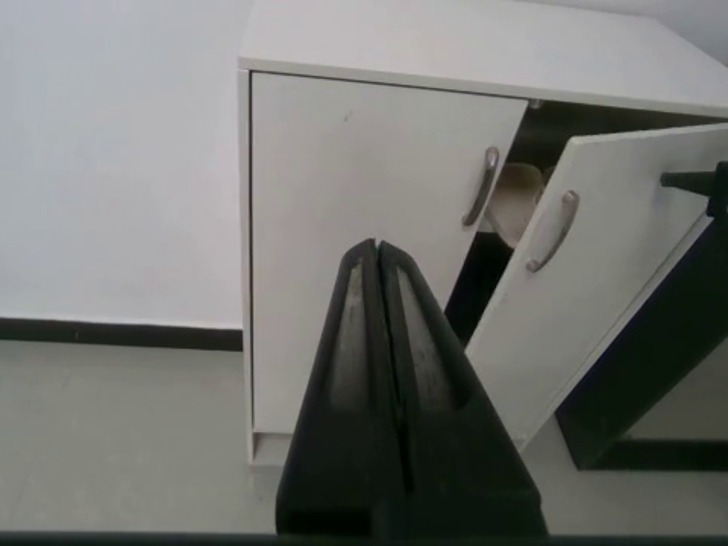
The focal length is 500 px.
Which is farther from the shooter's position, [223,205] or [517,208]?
[223,205]

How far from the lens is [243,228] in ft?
1.16

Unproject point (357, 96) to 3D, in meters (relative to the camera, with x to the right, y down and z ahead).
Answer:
(-0.005, -0.106, 0.300)

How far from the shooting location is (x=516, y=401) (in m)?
0.57

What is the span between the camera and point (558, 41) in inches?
15.23

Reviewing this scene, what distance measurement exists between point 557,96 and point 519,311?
20.1 centimetres

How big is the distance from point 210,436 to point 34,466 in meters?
0.22

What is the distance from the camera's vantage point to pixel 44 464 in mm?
616

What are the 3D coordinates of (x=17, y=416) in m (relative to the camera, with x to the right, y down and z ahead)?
(-0.475, 0.197, 0.652)

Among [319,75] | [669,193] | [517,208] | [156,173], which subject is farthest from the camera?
[156,173]

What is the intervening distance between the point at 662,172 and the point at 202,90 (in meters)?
0.41

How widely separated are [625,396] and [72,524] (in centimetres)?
70.4

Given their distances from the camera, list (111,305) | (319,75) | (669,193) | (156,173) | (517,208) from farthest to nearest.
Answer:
(111,305)
(156,173)
(517,208)
(669,193)
(319,75)

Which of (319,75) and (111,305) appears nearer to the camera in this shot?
(319,75)

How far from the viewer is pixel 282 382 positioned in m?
0.51

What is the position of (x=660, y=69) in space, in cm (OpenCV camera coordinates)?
(21.5, -14.9, 37.5)

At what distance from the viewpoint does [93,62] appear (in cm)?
46.9

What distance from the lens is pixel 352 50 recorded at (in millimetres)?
304

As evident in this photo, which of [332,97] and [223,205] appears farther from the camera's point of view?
[223,205]

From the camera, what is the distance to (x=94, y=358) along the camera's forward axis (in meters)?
0.73

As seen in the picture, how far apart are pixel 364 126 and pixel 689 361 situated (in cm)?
45.6

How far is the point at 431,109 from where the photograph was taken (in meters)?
0.31

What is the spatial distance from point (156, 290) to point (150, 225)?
11.6 centimetres
